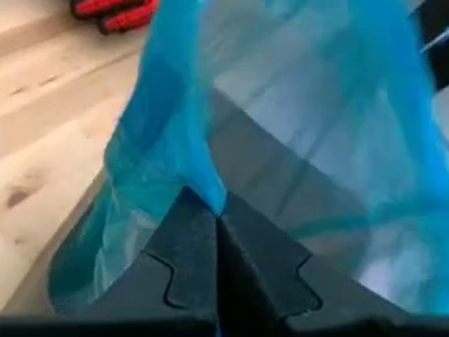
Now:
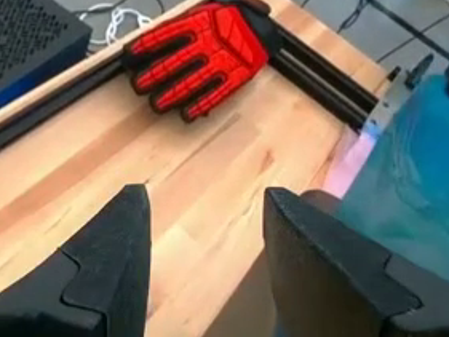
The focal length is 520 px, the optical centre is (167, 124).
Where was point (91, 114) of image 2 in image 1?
[11, 6]
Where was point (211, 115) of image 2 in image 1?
[128, 35]
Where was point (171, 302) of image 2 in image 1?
[53, 188]
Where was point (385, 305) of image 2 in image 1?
on the gripper
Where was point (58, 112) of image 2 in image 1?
out of view
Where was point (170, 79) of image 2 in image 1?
out of view
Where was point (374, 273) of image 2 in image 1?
on the gripper
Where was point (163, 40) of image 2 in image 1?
out of view
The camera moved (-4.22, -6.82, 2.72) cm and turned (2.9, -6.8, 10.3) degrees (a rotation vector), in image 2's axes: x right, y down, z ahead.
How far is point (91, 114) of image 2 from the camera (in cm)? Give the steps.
Match in image 1: (11, 6)
Lens distortion: small
Corrected for the turn = (11, 6) rotated by (-2.9, 6.8, -10.3) degrees = (62, 59)
Shift in y = 59 - 114 = -55 px
Pixels from centre = 59 - 124 = -65 px
Depth = (focal length · move down - pixels from centre · move ahead) / shift = (520 · (-6.82) - (-65) · 2.72) / (-55) = (-3546.4 - (-176.8)) / (-55) = -3369.6 / (-55) = 61.3 cm
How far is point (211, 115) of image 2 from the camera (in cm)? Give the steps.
Match in image 1: (128, 35)
Lens distortion: small
Corrected for the turn = (128, 35) rotated by (-2.9, 6.8, -10.3) degrees = (177, 65)
Shift in y = 65 - 115 = -50 px
Pixels from centre = 65 - 124 = -59 px
Depth = (focal length · move down - pixels from centre · move ahead) / shift = (520 · (-6.82) - (-59) · 2.72) / (-50) = (-3546.4 - (-160.48)) / (-50) = -3385.92 / (-50) = 67.7 cm
